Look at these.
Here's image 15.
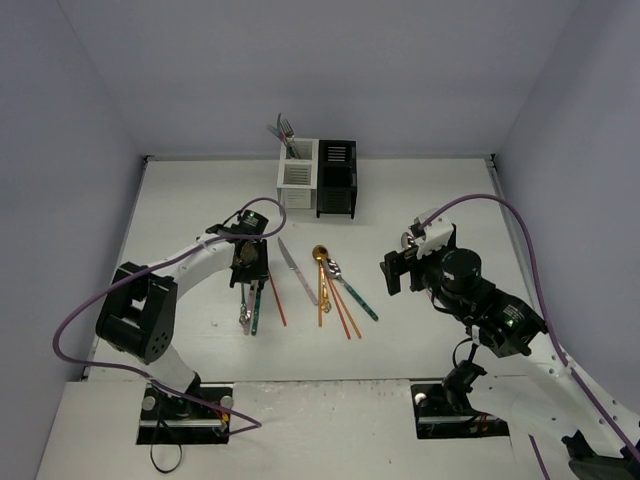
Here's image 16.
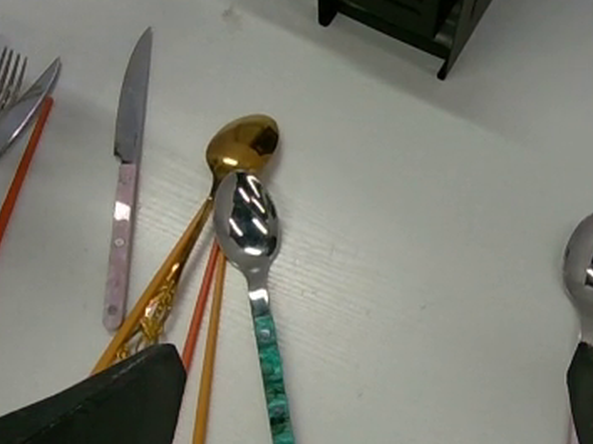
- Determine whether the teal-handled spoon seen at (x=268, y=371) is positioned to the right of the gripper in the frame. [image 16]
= no
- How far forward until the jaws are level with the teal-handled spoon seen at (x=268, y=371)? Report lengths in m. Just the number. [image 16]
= 0.130
